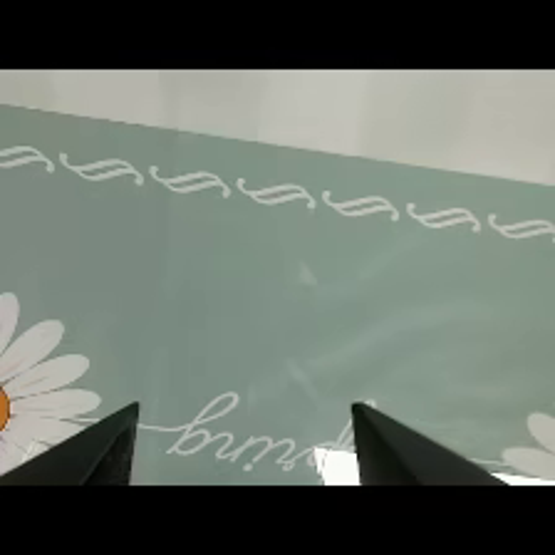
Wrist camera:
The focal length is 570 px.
(1) Can you measure the spot at (192, 239) to the spot at (80, 224) (m)? Tell me briefly.
Solution: ~0.048 metres
(2) How much farther from the viewer is the spot at (531, 434) than the spot at (80, 224) (m)? Tell me briefly.
Solution: Looks like 0.048 metres.
(3) Measure the spot at (467, 216) to the spot at (125, 231), straight line. Measure in m. Tell me briefly.
Solution: It comes to 0.150 metres.
(4) Depth-wise, which is further back, the spot at (417, 427) or the spot at (125, 231)? Tell me briefly.
Solution: The spot at (417, 427) is further.
(5) Measure the spot at (194, 286) to the spot at (417, 427), straight line. Measure in m. Tell me briefly.
Solution: Best guess: 0.136 metres.
(6) Give me the range from the camera to the spot at (467, 216). Measure in m. Tell me briefly.
Solution: About 0.250 metres.
